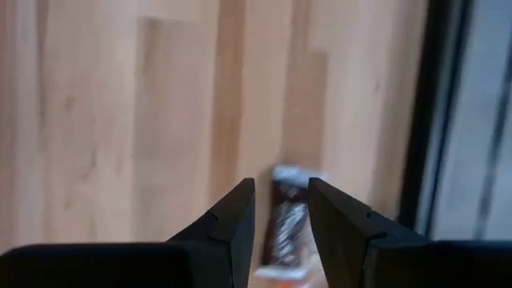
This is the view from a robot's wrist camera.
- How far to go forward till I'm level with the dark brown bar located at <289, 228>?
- 4.3 centimetres.
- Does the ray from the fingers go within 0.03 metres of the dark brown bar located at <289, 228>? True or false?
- False.
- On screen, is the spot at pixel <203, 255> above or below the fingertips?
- Below.
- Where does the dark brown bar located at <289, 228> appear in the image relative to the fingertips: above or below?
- Below.
